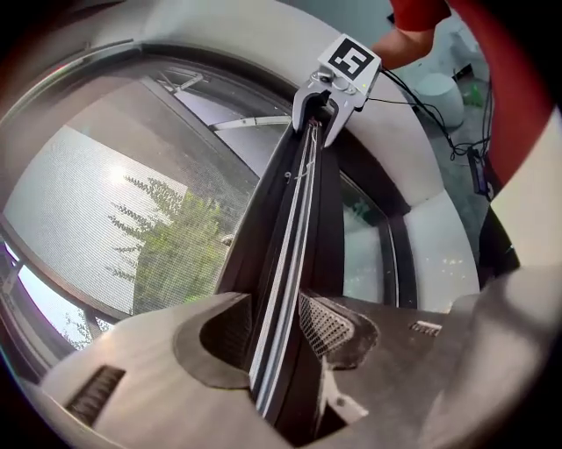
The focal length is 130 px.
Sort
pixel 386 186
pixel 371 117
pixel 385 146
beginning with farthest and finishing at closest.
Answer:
pixel 386 186, pixel 385 146, pixel 371 117

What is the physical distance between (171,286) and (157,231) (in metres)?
0.166

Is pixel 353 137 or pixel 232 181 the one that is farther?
pixel 232 181

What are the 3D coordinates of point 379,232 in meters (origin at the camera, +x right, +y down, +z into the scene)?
(0.573, 0.045, 0.646)

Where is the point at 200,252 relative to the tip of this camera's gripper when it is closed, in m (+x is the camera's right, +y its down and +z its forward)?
(-0.263, 0.036, 0.283)

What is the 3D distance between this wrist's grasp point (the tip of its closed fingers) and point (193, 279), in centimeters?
38.8

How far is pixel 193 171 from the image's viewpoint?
0.413m

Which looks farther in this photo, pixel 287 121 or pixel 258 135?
pixel 258 135

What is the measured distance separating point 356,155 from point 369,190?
0.639 feet

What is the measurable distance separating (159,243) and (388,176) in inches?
34.71

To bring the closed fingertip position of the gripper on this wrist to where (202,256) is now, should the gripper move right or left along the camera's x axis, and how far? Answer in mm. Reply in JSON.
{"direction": "left", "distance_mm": 258}

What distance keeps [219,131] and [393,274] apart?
1.019 metres

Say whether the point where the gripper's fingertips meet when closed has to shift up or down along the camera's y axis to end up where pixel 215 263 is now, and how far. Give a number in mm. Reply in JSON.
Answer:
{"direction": "down", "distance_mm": 80}

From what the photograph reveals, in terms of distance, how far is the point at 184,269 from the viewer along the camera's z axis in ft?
1.127

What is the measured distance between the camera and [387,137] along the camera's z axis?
1.150ft

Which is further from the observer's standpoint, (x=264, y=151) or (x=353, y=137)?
(x=264, y=151)

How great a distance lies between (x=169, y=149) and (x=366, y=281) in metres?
1.055

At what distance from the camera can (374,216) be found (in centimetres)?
64.1

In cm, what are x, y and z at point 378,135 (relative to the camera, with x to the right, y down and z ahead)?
(36.4, -32.7, 35.9)

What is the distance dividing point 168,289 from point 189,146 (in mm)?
497

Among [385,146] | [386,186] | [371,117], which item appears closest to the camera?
[371,117]

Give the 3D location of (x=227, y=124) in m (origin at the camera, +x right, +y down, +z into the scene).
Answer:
(-0.188, -0.374, 0.402)

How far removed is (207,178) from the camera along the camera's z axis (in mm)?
454

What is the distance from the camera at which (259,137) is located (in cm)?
45.7

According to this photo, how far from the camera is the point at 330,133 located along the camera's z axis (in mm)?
210

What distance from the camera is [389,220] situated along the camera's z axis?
24.60 inches

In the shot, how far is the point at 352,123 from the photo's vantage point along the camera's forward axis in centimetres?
35.8
